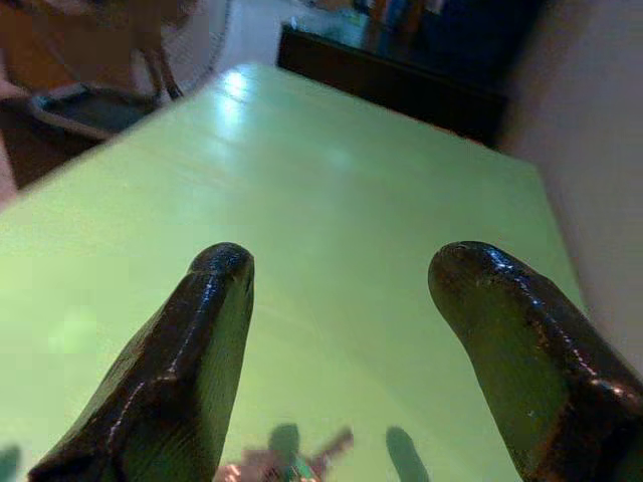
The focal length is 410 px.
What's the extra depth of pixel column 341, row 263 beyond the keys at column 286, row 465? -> 12.3 cm
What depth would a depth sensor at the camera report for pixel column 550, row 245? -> 42.6 cm
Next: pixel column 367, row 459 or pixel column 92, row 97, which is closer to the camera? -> pixel column 367, row 459
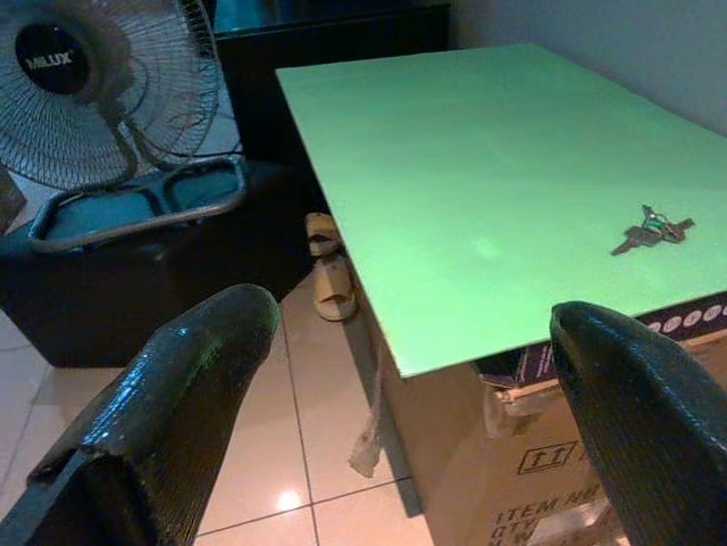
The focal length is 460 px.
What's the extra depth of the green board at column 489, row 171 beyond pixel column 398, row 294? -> 13.2 cm
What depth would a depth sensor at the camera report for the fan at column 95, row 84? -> 67.8 cm
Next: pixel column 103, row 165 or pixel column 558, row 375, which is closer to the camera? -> pixel column 558, row 375
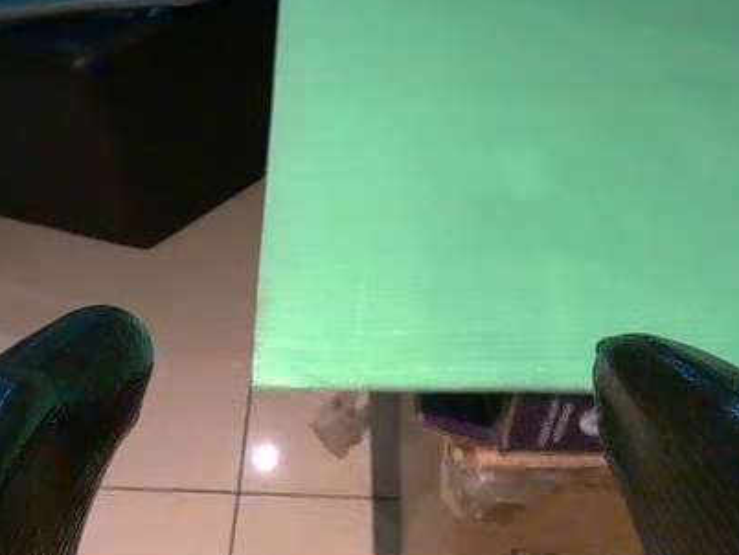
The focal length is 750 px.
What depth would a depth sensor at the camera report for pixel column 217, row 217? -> 100.5 cm
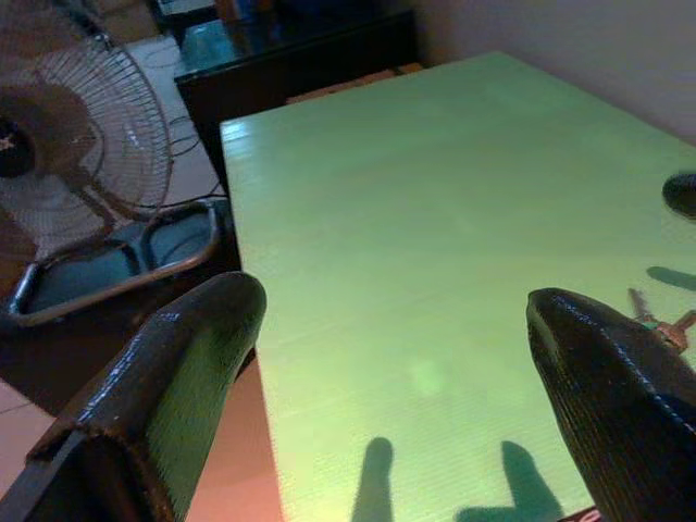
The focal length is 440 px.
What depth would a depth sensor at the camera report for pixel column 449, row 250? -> 37.2 cm
